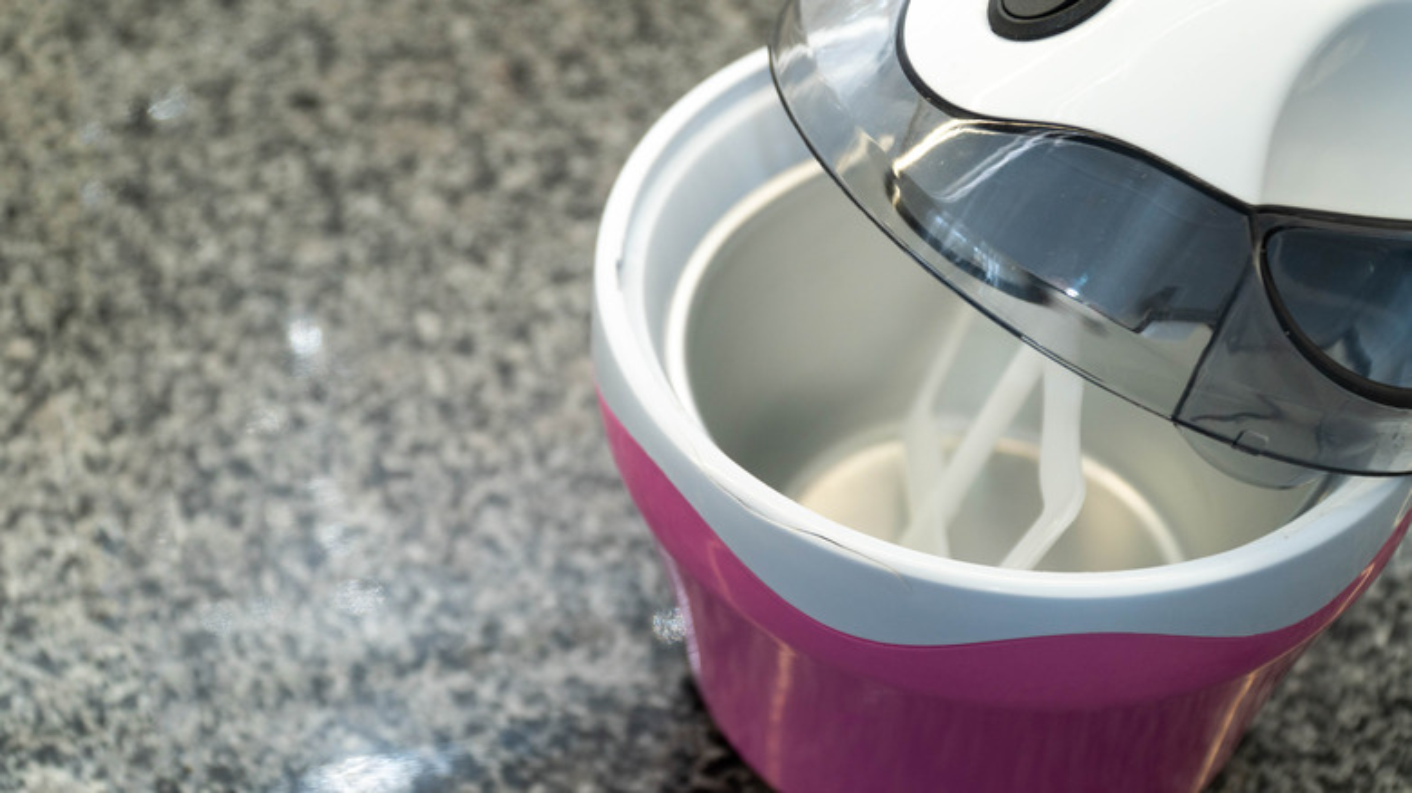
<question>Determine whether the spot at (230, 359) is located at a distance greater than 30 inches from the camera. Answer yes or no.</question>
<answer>No</answer>
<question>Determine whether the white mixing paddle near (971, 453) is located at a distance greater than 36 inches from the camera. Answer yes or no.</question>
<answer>No</answer>
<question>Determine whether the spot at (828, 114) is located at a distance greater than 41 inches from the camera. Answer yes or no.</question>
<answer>No</answer>
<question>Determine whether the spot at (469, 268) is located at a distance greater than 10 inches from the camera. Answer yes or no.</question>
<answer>Yes</answer>
